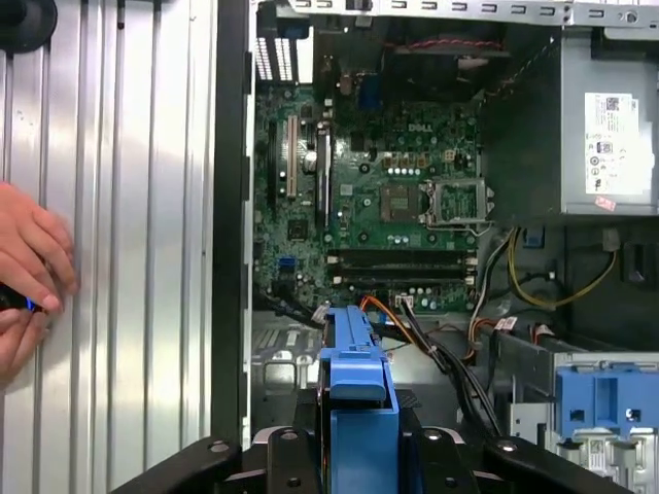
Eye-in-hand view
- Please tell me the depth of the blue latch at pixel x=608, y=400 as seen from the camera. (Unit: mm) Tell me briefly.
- Somewhere near 299 millimetres.
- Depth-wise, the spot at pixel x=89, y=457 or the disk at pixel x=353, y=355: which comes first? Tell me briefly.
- The disk at pixel x=353, y=355 is the nearer one.
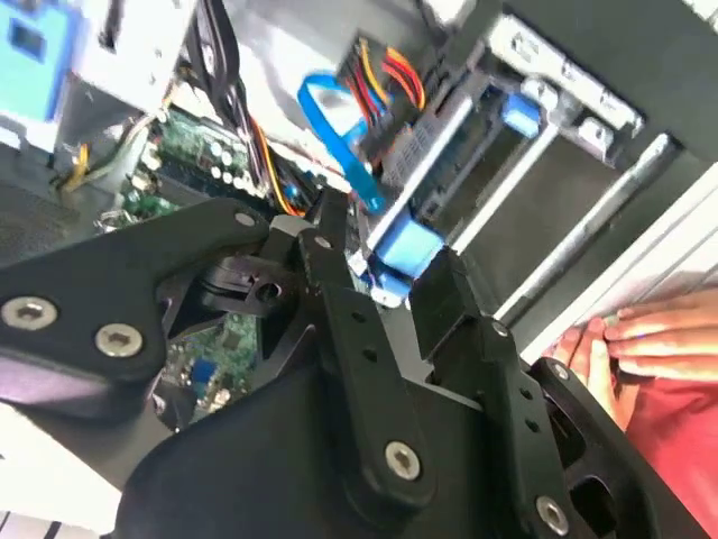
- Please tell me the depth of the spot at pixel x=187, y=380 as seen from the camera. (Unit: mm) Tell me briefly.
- Somewhere near 431 millimetres.
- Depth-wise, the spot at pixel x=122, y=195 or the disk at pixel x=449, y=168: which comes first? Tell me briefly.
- The disk at pixel x=449, y=168 is the nearer one.
